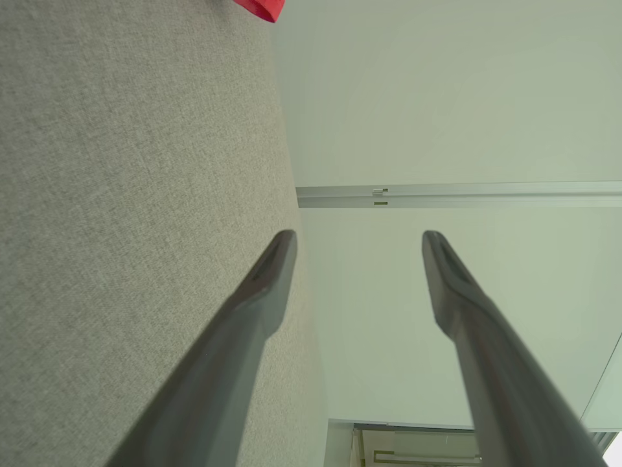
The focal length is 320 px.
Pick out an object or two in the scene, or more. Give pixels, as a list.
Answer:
- garment (262, 8)

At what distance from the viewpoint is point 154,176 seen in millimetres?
191

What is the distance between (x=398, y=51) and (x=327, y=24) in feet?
0.502

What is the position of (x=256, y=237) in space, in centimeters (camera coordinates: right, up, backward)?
(-5.2, -0.3, -31.3)

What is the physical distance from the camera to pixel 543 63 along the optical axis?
21.93 inches

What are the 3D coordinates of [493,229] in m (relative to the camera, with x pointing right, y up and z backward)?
(0.463, 0.011, -0.753)

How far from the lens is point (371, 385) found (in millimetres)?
1129

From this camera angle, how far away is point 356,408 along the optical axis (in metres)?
1.204

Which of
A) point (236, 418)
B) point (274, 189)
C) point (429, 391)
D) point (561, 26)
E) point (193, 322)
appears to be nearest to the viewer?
point (236, 418)

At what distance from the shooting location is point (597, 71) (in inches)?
21.20

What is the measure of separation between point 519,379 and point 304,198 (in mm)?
774

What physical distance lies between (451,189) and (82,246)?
2.390ft

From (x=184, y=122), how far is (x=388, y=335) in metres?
0.942

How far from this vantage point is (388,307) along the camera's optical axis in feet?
3.103

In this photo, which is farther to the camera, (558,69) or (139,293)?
(558,69)

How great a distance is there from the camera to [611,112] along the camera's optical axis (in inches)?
22.26

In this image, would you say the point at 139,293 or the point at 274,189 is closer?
the point at 139,293

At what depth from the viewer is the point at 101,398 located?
167 mm
